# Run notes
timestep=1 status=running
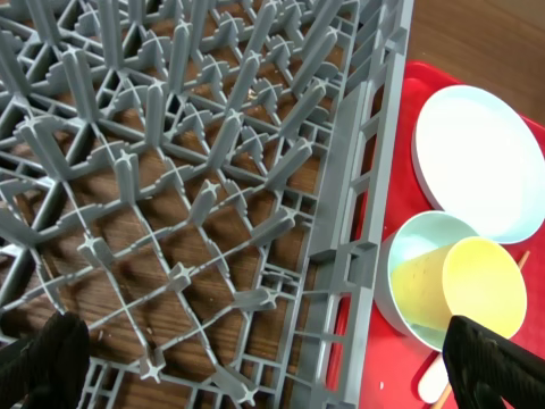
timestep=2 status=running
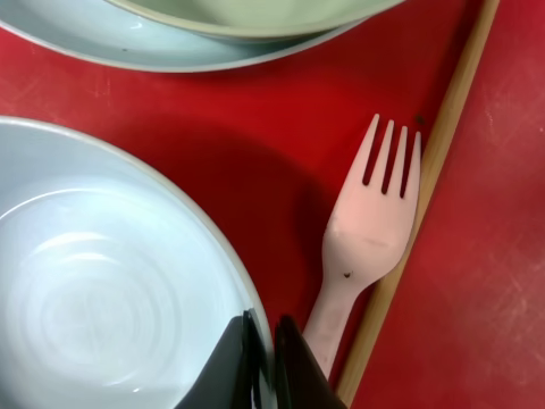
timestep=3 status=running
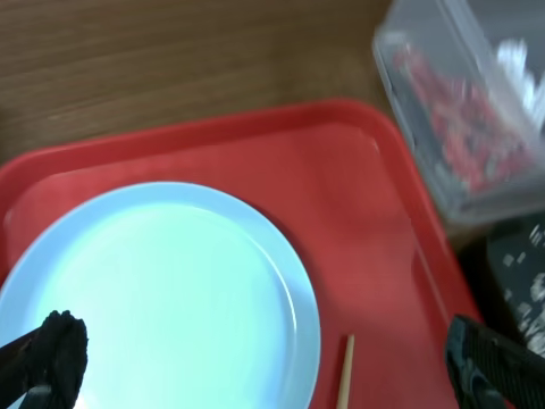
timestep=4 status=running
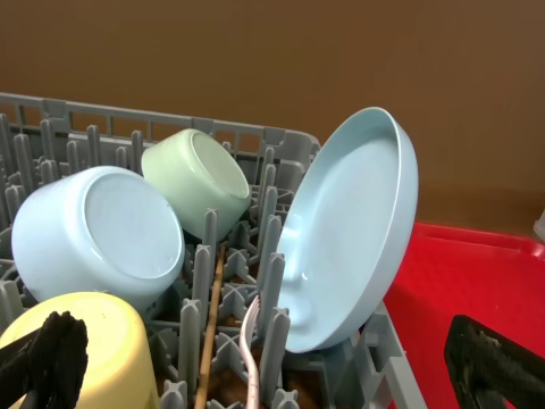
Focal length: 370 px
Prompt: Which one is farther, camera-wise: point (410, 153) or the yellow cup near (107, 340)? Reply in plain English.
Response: Of point (410, 153) and the yellow cup near (107, 340), the more distant from the viewpoint is point (410, 153).

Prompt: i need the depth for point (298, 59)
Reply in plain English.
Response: The estimated depth of point (298, 59) from the camera is 0.552 m.

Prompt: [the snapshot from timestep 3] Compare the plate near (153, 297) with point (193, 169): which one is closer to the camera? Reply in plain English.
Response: When the plate near (153, 297) and point (193, 169) are compared by distance to the camera, the closer is the plate near (153, 297).

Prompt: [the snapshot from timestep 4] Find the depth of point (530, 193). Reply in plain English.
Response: Point (530, 193) appears at a camera distance of 0.691 m.

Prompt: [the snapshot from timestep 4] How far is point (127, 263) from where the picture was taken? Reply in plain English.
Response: Point (127, 263) appears at a camera distance of 0.231 m.

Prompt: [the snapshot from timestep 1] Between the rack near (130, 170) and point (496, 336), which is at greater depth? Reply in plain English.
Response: For the rack near (130, 170) versus point (496, 336), the deeper object is the rack near (130, 170).

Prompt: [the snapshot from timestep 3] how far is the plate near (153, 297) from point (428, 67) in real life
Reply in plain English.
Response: The actual distance between point (428, 67) and the plate near (153, 297) is close to 0.248 m.

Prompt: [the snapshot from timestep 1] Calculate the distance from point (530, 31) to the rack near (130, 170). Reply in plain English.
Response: In the real scene, point (530, 31) and the rack near (130, 170) are separated by 0.611 m, point to point.

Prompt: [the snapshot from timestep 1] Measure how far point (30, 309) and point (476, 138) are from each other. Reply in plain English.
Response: The distance of point (30, 309) from point (476, 138) is about 0.468 m.

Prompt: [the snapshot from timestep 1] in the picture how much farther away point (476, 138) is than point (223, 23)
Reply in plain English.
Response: Seen from the camera, point (476, 138) lies further off than point (223, 23) by about 0.099 m.

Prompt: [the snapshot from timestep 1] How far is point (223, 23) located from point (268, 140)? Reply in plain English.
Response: The estimated distance from point (268, 140) to point (223, 23) is 0.114 m.

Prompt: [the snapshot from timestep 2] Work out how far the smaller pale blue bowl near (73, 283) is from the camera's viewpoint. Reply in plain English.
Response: The smaller pale blue bowl near (73, 283) lies at roughly 0.115 m from the camera.

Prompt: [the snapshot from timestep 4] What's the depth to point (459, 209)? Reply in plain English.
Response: The distance from the camera to point (459, 209) comes out to 0.583 m.

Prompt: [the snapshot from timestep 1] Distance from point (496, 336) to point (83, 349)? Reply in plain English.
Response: Point (496, 336) lies at a distance from point (83, 349) of about 0.099 m.

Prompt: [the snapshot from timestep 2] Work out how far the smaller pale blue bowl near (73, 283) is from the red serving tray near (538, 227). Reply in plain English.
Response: The segment joining the smaller pale blue bowl near (73, 283) and the red serving tray near (538, 227) has a length of 0.157 m.

